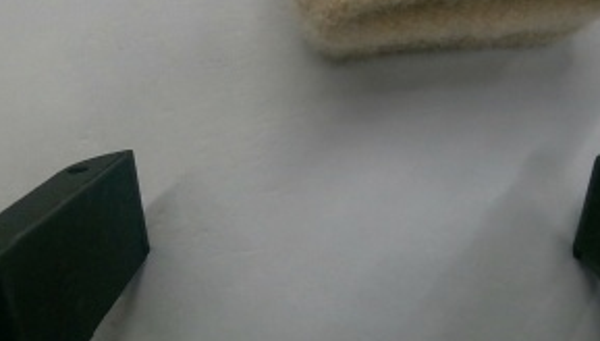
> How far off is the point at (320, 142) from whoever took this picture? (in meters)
Somewhere near 0.106 m.
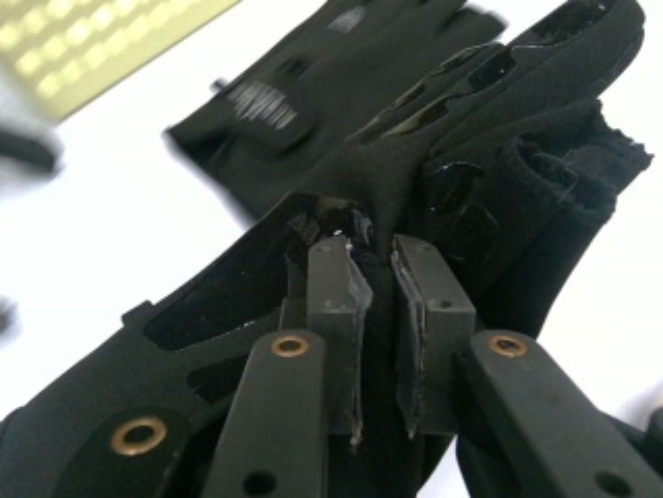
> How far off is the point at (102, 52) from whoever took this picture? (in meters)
Somewhere near 0.252 m.
